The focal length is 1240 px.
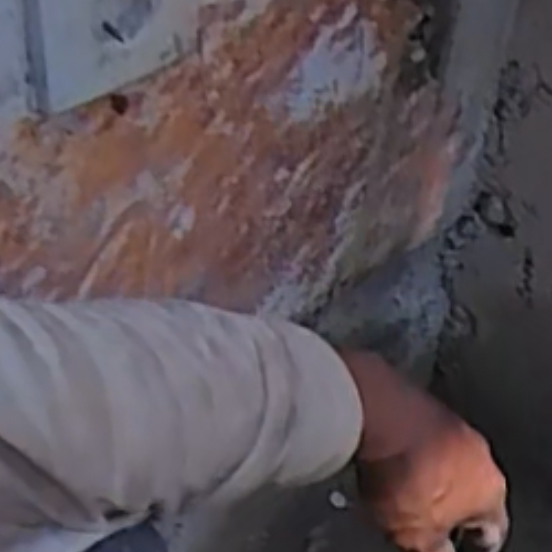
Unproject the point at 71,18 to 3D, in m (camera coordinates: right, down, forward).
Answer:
(-0.088, -0.111, 0.551)

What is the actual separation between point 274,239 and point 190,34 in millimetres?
197

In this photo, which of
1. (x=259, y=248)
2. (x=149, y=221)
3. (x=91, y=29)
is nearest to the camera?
(x=91, y=29)

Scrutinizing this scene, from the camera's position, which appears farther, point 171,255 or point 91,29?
point 171,255

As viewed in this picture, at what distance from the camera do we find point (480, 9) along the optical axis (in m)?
0.785

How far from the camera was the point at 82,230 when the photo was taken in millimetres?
653

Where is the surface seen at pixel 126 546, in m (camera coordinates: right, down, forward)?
(-0.055, 0.099, 0.455)

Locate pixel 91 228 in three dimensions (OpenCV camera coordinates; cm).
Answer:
(-9.6, -2.4, 65.7)

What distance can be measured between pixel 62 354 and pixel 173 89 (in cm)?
24.6

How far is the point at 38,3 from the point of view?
53.6 centimetres

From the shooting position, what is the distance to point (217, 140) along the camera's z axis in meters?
0.686

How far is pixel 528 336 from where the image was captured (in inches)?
38.36

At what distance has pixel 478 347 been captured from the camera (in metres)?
1.026

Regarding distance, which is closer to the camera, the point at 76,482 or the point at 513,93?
the point at 76,482

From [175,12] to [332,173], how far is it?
0.207 m

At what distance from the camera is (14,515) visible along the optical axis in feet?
1.327

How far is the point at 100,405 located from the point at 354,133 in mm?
376

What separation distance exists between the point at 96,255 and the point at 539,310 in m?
0.405

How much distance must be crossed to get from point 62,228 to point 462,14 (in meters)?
0.295

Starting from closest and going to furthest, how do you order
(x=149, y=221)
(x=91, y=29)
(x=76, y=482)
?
(x=76, y=482) < (x=91, y=29) < (x=149, y=221)

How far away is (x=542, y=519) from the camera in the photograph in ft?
3.450

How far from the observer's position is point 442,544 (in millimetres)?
622
